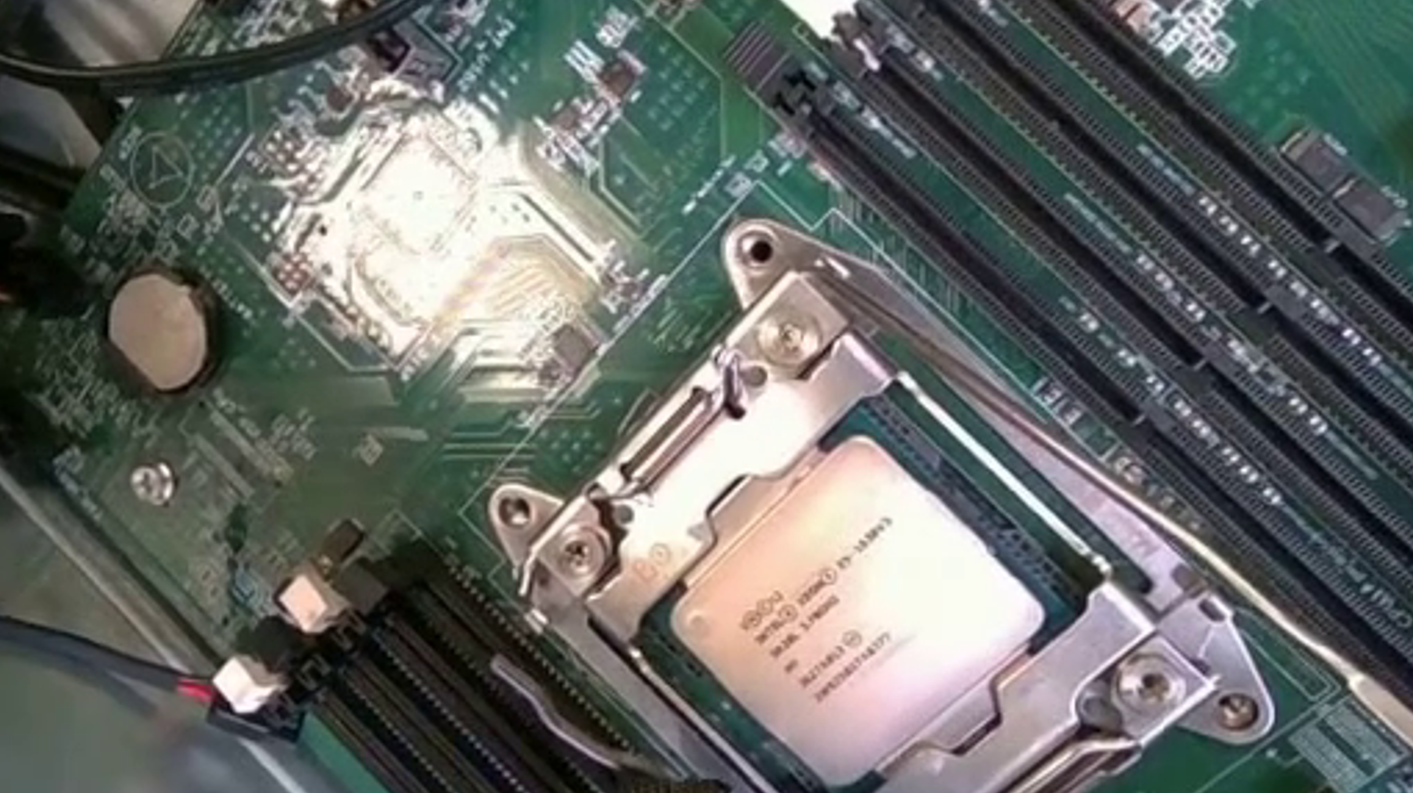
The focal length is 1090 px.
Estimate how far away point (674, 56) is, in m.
0.158
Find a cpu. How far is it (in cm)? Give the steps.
Location: (863, 614)
Opposite edges: (749, 712), (959, 519)
Apparent size = √((959 − 749)² + (712 − 519)²) = 285 px
Physical size ≈ 4.2 cm
Distance from the camera = focal length × physical size / apparent size = 1090 × 4.2 / 285 = 16.1 cm
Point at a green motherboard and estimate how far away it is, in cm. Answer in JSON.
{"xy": [397, 220], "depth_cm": 17.5}
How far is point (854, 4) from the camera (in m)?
0.136
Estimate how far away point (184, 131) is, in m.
0.183
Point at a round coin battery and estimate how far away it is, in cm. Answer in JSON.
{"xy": [159, 328], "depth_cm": 18.5}
